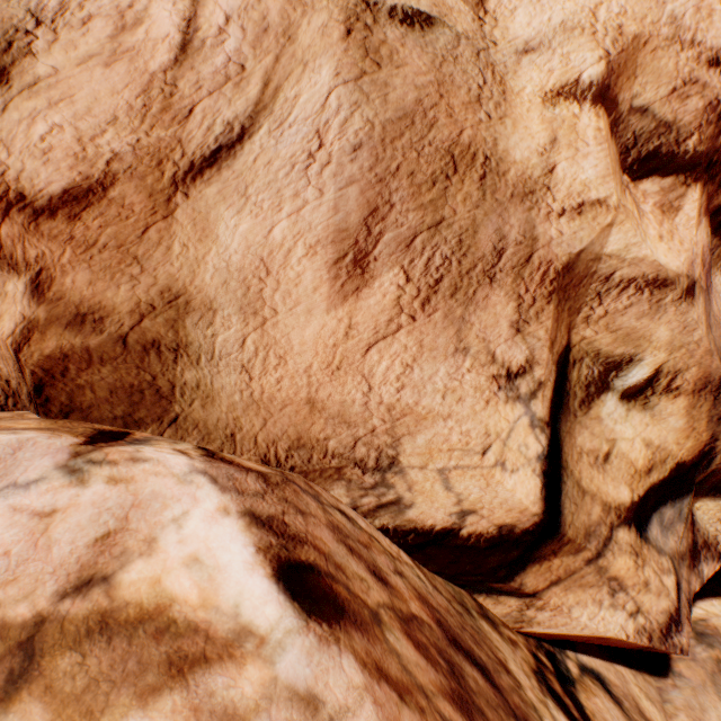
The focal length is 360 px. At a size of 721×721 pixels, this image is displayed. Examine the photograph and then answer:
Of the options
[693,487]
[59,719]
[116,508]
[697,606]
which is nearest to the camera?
[59,719]

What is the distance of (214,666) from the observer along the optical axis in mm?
1573

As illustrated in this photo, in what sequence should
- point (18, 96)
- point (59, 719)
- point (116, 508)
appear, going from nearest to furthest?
point (59, 719) < point (116, 508) < point (18, 96)

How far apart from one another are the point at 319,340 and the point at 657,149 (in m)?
3.93

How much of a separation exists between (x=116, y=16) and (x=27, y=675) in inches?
146

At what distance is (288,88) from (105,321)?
2132mm

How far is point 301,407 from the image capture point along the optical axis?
2855mm

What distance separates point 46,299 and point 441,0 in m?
3.78

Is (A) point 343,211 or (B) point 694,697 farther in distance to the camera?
(B) point 694,697

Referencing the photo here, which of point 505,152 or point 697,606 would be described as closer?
point 505,152

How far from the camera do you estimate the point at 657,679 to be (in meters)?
4.68

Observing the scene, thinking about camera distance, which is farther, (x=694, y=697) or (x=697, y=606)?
(x=697, y=606)

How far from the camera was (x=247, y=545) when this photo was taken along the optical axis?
7.14ft

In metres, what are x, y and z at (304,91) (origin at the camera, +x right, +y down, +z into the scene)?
(-0.37, -1.77, 2.38)

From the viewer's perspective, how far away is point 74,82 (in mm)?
2484

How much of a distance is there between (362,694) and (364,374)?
180 cm

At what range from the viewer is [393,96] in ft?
8.13

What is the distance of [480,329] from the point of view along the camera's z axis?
2916 mm

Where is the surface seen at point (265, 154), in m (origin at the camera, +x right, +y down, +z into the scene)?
(-0.66, -1.42, 2.48)

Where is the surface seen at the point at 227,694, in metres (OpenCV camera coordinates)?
(-0.55, 1.38, 1.49)

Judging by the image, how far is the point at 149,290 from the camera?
277cm

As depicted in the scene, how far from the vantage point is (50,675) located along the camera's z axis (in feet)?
4.54

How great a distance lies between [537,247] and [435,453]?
1928 millimetres
